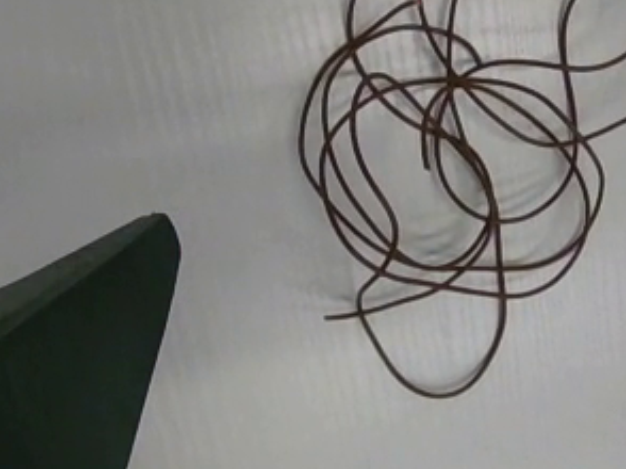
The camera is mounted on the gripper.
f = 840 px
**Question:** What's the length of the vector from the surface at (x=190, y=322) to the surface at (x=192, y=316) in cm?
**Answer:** 0.2 cm

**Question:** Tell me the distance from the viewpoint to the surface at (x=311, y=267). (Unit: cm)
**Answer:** 29.2 cm

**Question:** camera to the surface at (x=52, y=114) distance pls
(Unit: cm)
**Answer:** 27.3 cm

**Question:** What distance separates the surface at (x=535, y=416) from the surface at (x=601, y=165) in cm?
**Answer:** 9.7 cm

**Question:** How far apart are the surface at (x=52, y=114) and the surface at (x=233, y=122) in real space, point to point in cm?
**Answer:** 5.6 cm

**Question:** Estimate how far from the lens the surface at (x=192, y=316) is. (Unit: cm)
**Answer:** 29.2 cm

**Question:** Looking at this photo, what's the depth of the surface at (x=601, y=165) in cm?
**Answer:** 29.4 cm

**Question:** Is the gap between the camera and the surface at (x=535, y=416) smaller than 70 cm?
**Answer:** yes

